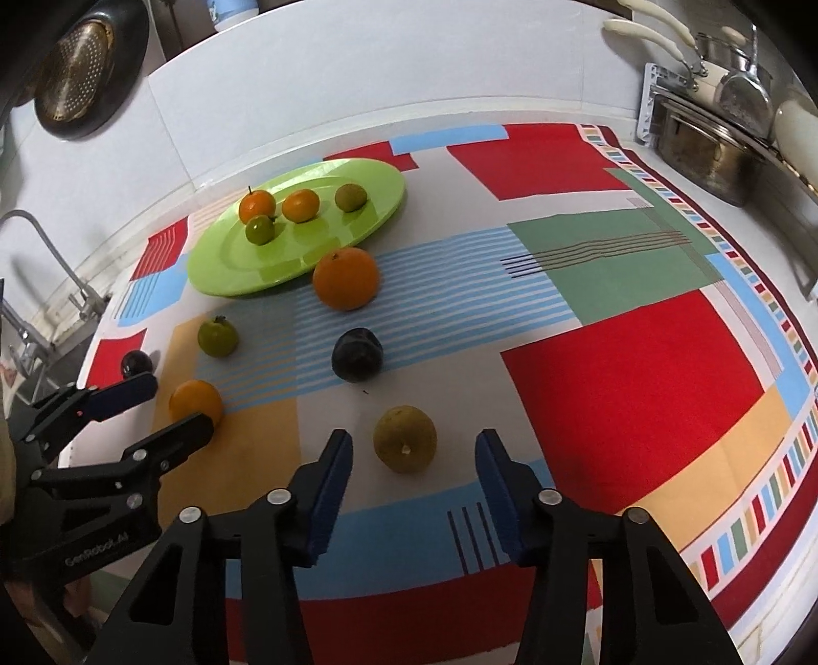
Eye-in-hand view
Query: To push the green fruit at pixel [217, 335] away from the orange at pixel [347, 275], which side of the green fruit at pixel [217, 335] does my hand go on, right or left, from the camera's view?
Result: Right
Query: If the green fruit at pixel [217, 335] and the orange at pixel [347, 275] were packed into a tray keeping their left-to-right order from the photo, which end would the green fruit at pixel [217, 335] go in, left or right?
Result: Left
